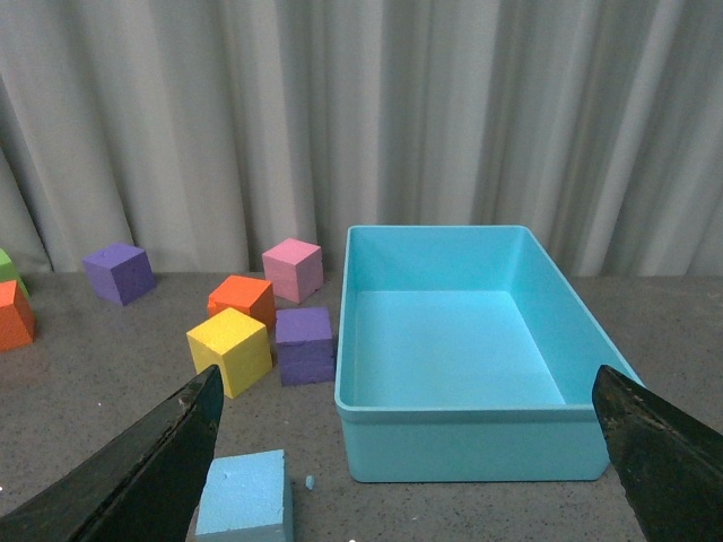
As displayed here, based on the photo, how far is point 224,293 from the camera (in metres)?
0.540

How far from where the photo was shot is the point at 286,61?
0.567 metres

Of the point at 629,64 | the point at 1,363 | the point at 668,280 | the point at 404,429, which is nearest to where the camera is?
the point at 404,429

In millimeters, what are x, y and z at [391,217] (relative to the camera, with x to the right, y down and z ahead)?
(46, -93, 710)

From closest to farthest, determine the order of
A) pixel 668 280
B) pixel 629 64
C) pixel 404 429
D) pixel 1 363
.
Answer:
pixel 404 429 → pixel 1 363 → pixel 629 64 → pixel 668 280

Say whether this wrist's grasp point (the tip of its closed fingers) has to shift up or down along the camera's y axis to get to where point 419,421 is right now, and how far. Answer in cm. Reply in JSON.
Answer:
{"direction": "down", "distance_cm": 8.6}

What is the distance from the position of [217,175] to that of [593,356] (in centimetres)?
53.2

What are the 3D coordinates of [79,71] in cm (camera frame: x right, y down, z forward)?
(-36.4, -26.5, 57.4)

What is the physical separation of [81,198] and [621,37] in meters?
0.767

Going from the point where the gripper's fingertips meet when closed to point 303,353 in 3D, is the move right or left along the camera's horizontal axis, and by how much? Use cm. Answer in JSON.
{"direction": "left", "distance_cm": 6.9}

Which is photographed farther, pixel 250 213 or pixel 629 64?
pixel 250 213

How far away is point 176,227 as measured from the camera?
0.689m

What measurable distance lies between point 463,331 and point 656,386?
218mm

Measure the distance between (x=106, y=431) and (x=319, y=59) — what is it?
51.6 cm

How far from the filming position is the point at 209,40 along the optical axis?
22.55 inches

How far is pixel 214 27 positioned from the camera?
572mm

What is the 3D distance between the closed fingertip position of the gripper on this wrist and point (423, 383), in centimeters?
40.7

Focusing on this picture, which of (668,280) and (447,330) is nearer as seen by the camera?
(447,330)

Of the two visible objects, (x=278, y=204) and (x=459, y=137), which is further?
(x=278, y=204)

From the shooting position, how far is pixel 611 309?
623mm

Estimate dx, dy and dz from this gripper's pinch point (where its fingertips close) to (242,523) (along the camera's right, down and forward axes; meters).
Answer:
(-0.088, 0.142, 0.197)

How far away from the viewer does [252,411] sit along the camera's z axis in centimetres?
45.8

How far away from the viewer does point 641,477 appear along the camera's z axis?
0.276 ft

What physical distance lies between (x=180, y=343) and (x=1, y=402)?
184mm

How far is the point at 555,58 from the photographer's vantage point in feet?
1.906

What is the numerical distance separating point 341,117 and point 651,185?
47.4cm

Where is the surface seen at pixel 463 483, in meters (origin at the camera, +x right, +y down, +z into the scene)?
(0.087, 0.178, 0.384)
